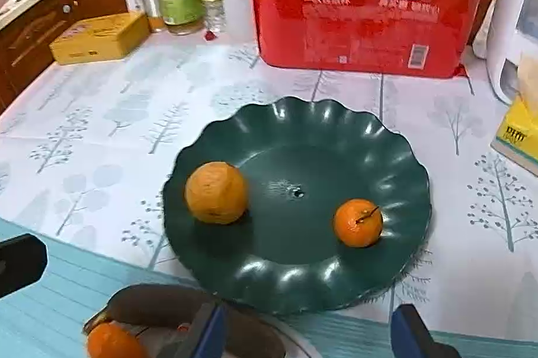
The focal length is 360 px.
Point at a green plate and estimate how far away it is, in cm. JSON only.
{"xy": [304, 158], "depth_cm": 36.2}
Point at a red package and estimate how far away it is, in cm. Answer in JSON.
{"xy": [337, 24], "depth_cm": 39.9}
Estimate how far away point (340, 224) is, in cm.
29.0
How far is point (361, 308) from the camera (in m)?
0.28
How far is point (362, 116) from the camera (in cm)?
37.3
